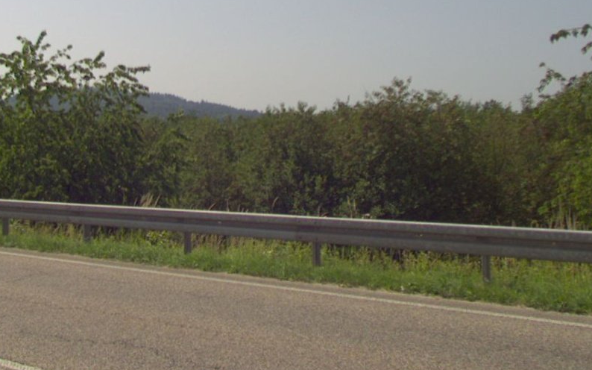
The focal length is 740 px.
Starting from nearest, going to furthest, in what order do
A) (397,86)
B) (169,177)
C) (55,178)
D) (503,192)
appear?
1. (55,178)
2. (169,177)
3. (503,192)
4. (397,86)

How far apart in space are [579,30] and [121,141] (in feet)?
39.1

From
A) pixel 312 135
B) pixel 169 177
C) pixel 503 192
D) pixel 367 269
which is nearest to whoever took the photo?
pixel 367 269

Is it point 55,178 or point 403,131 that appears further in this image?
point 403,131

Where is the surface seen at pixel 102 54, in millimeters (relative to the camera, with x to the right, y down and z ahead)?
(-5523, -3629, 20661)

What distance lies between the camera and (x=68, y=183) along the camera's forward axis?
1950cm

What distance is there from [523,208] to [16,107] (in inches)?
683

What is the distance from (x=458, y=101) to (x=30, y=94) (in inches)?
612

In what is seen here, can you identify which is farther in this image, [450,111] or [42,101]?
[450,111]

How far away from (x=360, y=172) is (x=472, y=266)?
18047mm

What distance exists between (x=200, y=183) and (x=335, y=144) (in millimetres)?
6008

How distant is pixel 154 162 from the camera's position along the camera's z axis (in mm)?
22517

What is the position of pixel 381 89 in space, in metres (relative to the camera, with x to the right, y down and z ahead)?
(3.04, -3.47, 28.57)

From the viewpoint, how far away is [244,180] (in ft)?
102

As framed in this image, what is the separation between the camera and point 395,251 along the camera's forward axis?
875 cm

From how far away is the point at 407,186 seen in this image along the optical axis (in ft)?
89.1

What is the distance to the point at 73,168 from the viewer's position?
69.2 ft

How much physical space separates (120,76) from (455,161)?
12321mm

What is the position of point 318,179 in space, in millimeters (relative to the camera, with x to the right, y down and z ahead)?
(798, -238, 29411)

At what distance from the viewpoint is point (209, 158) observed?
105 feet

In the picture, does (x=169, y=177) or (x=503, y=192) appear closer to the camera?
(x=169, y=177)

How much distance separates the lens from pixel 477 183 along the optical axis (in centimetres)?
2727

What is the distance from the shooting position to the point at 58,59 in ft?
77.2
